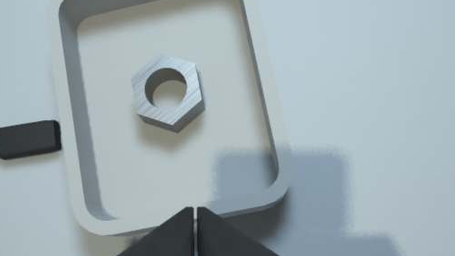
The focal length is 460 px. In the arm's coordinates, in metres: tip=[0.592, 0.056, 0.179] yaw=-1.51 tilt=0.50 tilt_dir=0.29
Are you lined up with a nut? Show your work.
Nut: at (162, 74)
Where the gripper would land: (216, 236)
Offset right in the picture ~ -0.024 m
Offset up in the picture ~ 0.081 m
Picture right, in the arm's axes = (cos(yaw), sin(yaw)) = (cos(-1.51), sin(-1.51)) = (0.061, -0.998)
Picture up, in the arm's axes = (-sin(yaw), cos(yaw)) = (0.998, 0.061)
Move = offset right * picture right + offset up * picture up = -0.024 * (0.061, -0.998) + 0.081 * (0.998, 0.061) = (0.079, 0.029) m
New position = tip + move = (0.592, 0.056) + (0.079, 0.029) = (0.671, 0.085) m
Distance to move = sqrt(0.079**2 + 0.029**2) = 0.084 m
Lined up (within 0.02 m)? 0.084 >= 0.02, so no
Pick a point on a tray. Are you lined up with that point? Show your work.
Tray: at (140, 153)
Where the gripper would land: (216, 236)
Offset right in the picture ~ -0.037 m
Offset up in the picture ~ 0.043 m
Picture right, in the arm's axes = (cos(yaw), sin(yaw)) = (cos(-1.51), sin(-1.51)) = (0.061, -0.998)
Picture up, in the arm's axes = (-sin(yaw), cos(yaw)) = (0.998, 0.061)
Move = offset right * picture right + offset up * picture up = -0.037 * (0.061, -0.998) + 0.043 * (0.998, 0.061) = (0.041, 0.040) m
New position = tip + move = (0.592, 0.056) + (0.041, 0.040) = (0.633, 0.096) m
Distance to move = sqrt(0.041**2 + 0.040**2) = 0.057 m
Lined up (within 0.02 m)? 0.057 >= 0.02, so no
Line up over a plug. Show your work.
Plug: at (21, 140)
Where the gripper would land: (216, 236)
Offset right in the picture ~ -0.099 m
Offset up in the picture ~ 0.051 m
Picture right, in the arm's axes = (cos(yaw), sin(yaw)) = (cos(-1.51), sin(-1.51)) = (0.061, -0.998)
Picture up, in the arm's axes = (-sin(yaw), cos(yaw)) = (0.998, 0.061)
Move = offset right * picture right + offset up * picture up = -0.099 * (0.061, -0.998) + 0.051 * (0.998, 0.061) = (0.045, 0.102) m
New position = tip + move = (0.592, 0.056) + (0.045, 0.102) = (0.637, 0.158) m
Distance to move = sqrt(0.045**2 + 0.102**2) = 0.111 m
Lined up before moving (within 0.02 m)? 0.111 >= 0.02, so no
